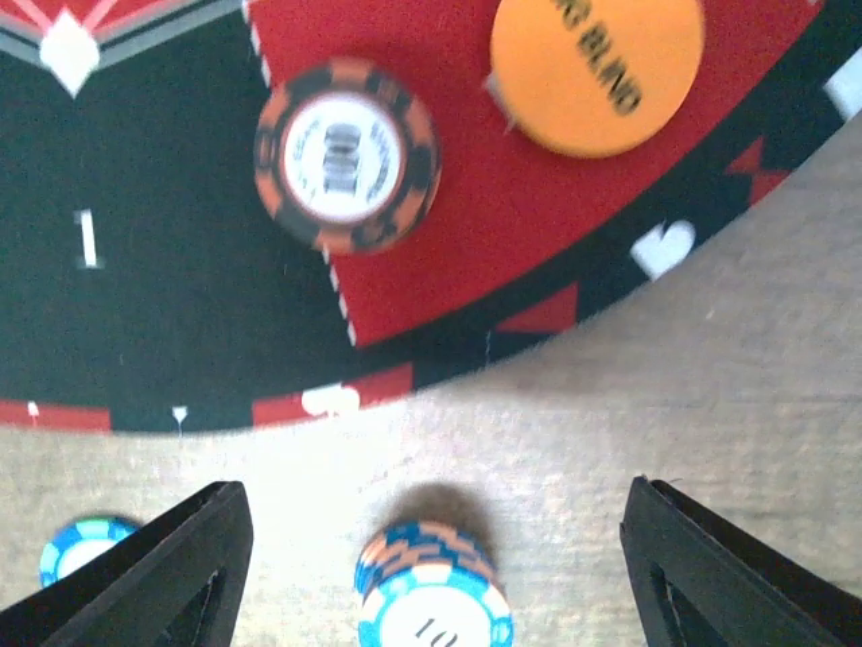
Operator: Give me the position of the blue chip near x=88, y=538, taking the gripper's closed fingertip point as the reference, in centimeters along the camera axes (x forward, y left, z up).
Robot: (6.0, 10.3, -3.0)
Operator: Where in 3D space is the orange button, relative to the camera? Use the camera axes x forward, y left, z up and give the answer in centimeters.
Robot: (12.3, -3.9, 5.8)
